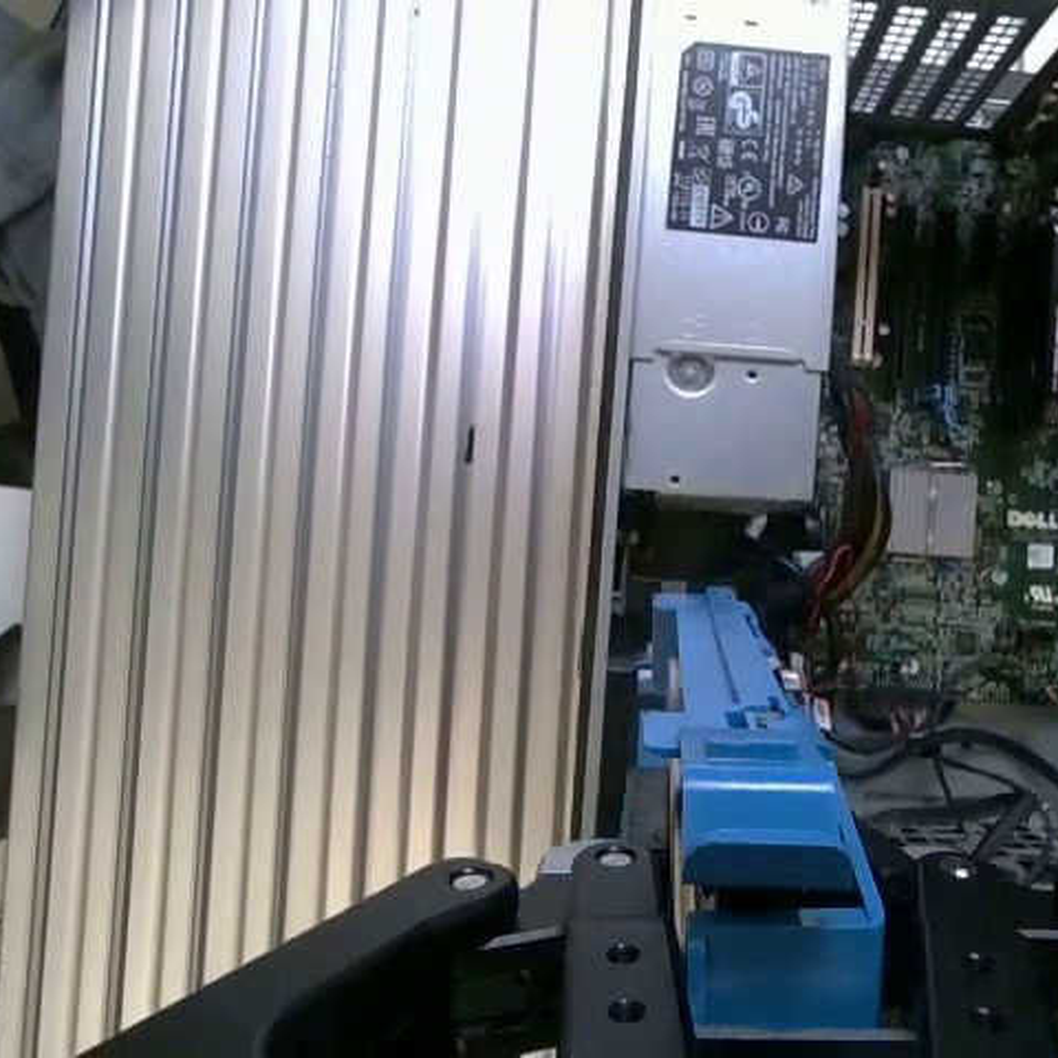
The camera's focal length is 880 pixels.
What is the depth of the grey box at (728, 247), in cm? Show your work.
Real size: about 6.6 cm
Edge pixels: (636, 243), (834, 253)
Size in the image = sqrt((834 - 636)^2 + (253 - 243)^2) = 198 px
Depth = focal length * real size / size in the image = 880 * 6.6 / 198 = 29.3 cm
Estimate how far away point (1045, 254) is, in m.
0.379
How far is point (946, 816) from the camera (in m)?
0.427
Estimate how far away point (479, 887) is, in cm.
10.4
